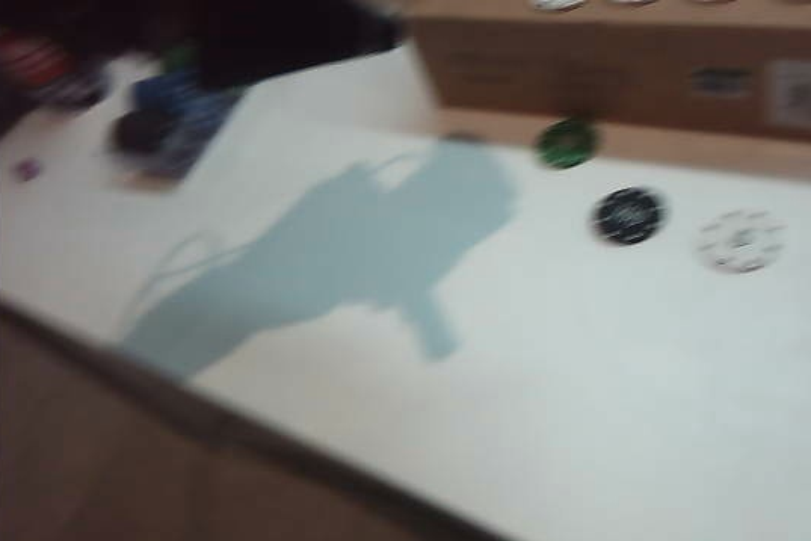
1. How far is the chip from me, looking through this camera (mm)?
414
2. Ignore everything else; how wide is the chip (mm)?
37
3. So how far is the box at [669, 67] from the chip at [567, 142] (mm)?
74
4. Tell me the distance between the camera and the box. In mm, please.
361
